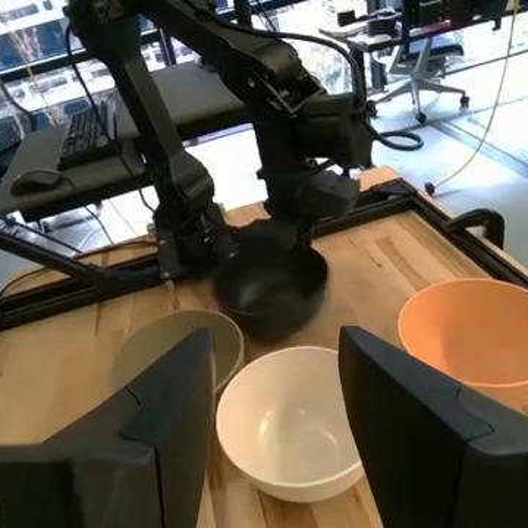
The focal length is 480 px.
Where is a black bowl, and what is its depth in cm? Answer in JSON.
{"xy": [269, 283], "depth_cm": 63.4}
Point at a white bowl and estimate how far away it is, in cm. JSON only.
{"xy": [282, 424], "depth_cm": 47.6}
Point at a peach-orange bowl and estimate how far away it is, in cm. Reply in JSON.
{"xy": [481, 329], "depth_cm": 51.1}
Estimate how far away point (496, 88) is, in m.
3.48
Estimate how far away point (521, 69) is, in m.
3.69
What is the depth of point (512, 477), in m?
0.05
